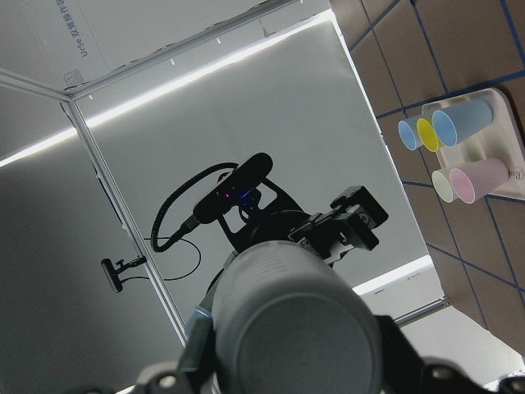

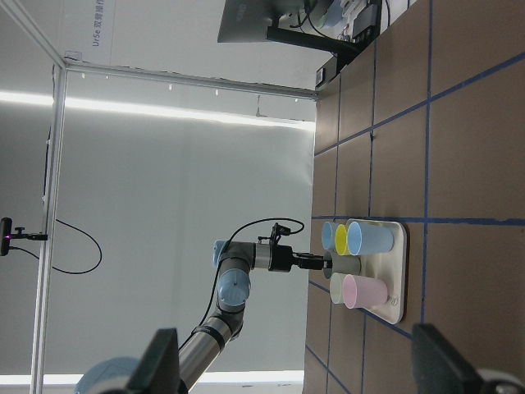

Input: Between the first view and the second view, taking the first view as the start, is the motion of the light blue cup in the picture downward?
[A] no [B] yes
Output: [B]
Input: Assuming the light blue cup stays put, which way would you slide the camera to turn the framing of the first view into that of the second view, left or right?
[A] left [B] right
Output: [B]
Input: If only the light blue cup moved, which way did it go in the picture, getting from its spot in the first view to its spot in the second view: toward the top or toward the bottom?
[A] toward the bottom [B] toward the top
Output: [A]
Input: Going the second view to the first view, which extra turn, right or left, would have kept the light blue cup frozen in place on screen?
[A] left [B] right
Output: [B]
